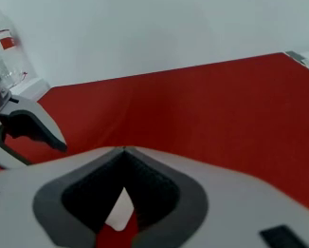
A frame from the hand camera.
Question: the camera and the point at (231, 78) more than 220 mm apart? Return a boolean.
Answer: true

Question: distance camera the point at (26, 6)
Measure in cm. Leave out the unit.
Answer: 33.6

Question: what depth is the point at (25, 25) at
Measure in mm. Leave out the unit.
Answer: 406

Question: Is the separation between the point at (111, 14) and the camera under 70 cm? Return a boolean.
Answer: true

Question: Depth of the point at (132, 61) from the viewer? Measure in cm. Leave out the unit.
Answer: 53.3

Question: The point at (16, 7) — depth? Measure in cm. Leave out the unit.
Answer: 32.8

